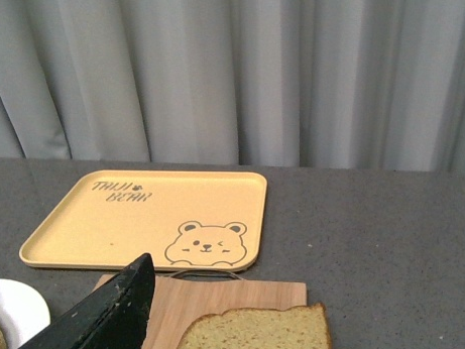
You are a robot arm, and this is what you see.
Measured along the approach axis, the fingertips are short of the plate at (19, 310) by 21.0 centimetres.
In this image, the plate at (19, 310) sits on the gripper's left.
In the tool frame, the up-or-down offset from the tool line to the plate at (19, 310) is 25.9 centimetres down.
